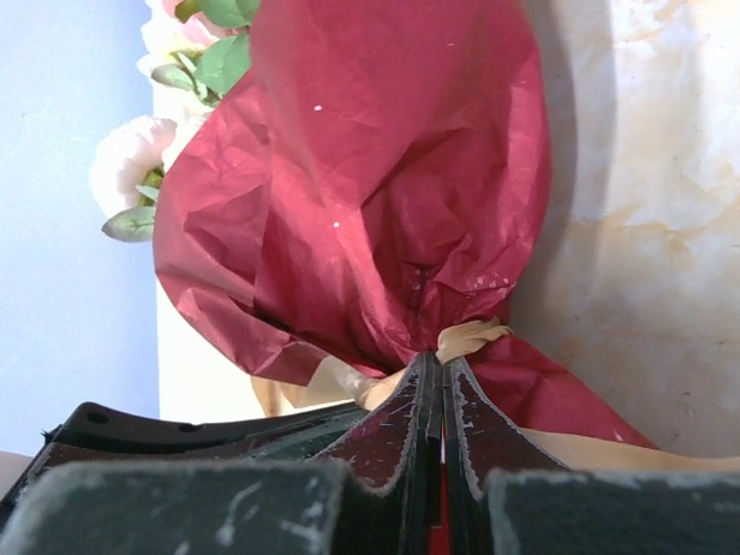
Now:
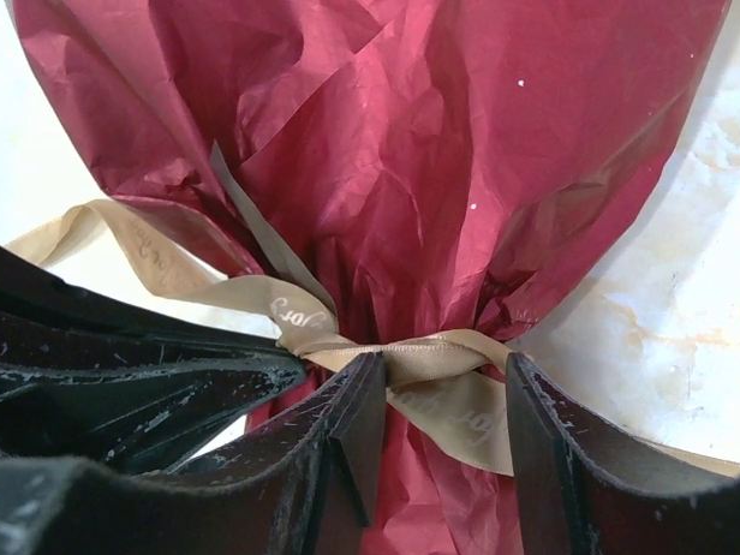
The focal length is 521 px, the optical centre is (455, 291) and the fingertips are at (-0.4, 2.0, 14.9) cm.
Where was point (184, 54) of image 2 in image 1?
[222, 245]
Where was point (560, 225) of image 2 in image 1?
[463, 186]
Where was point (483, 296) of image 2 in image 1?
[418, 285]
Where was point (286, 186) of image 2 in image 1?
[296, 293]
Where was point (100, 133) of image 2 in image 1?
[231, 335]
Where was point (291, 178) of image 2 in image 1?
[296, 286]
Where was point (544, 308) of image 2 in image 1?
[511, 265]
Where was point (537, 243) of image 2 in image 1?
[429, 215]
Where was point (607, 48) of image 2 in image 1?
[368, 31]
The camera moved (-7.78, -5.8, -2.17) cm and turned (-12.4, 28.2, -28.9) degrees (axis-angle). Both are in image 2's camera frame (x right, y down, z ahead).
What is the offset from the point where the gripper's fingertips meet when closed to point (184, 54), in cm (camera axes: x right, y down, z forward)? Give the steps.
In image 1: (222, 245)
Lens distortion: small
Without the rotation = (222, 245) rotated by (12.4, -28.2, 28.9) degrees = (-117, -183)
Shift in x = -117 - 184 = -301 px
Pixels from centre = -117 - 455 = -572 px
Depth = (focal length * move right - pixels from centre * move ahead) / shift = (521 * (-7.78) - (-572) * (-2.17)) / (-301) = (-4053.38 - 1241.24) / (-301) = -5294.62 / (-301) = 17.6 cm
Right of the camera ≈ -9.3 cm
Down from the camera ≈ -8.1 cm
Offset = (right, down, depth) - fingertips = (-9.3, -8.1, 17.6) - (-0.4, 2.0, 14.9) = (-8.9, -10.1, 2.7) cm
Would the fingertips close on that exact spot? no
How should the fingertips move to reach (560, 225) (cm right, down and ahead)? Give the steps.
In image 1: (463, 186)
Lens distortion: small
Without the rotation = (463, 186) rotated by (12.4, -28.2, 28.9) degrees = (283, -3)
Shift in x = 283 - 560 = -277 px
Pixels from centre = 283 - 455 = -172 px
Depth = (focal length * move right - pixels from centre * move ahead) / shift = (521 * (-7.78) - (-172) * (-2.17)) / (-277) = (-4053.38 - 373.24) / (-277) = -4426.62 / (-277) = 16.0 cm
Right of the camera = (x - centre x) * depth / focal length = (560 - 455) * 16.0 / 521 = 3.2 cm
Down from the camera = (y - centre y) * depth / focal length = (225 - 291) * 16.0 / 521 = -2.0 cm
Offset = (right, down, depth) - fingertips = (3.2, -2.0, 16.0) - (-0.4, 2.0, 14.9) = (3.6, -4.0, 1.1) cm
Would the fingertips close on that exact spot? no
